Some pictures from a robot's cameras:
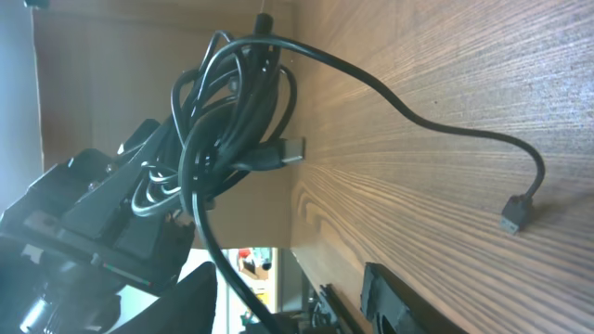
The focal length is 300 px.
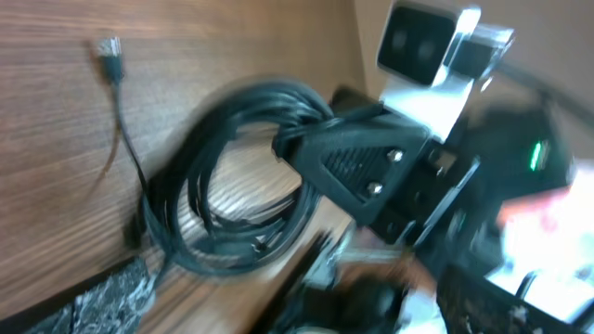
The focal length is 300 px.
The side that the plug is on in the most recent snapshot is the left.
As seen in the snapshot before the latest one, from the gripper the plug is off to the right.
